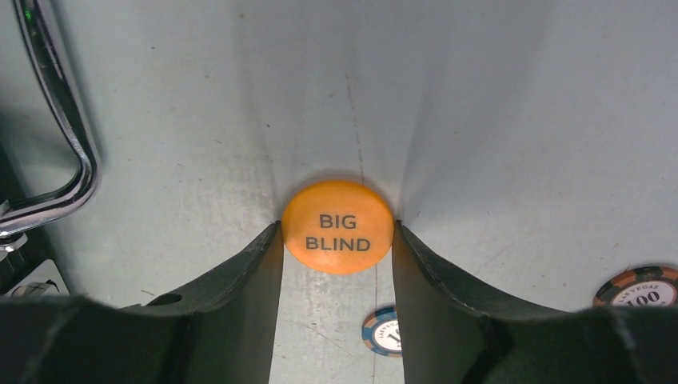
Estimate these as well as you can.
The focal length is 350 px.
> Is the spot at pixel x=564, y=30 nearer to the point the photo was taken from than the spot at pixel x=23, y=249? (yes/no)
Yes.
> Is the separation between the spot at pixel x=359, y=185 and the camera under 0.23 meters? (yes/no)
Yes.
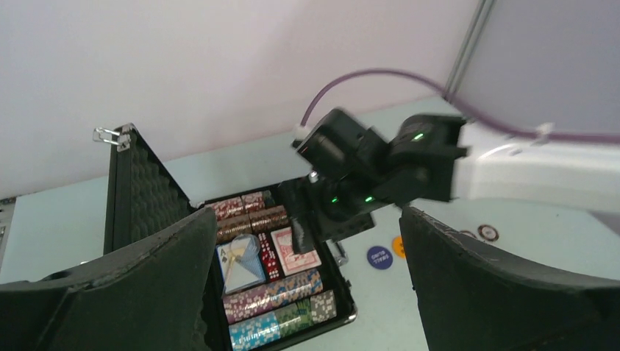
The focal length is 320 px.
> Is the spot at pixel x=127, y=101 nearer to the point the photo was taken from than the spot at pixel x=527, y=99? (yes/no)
Yes.
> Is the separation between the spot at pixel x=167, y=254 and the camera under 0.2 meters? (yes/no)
Yes.
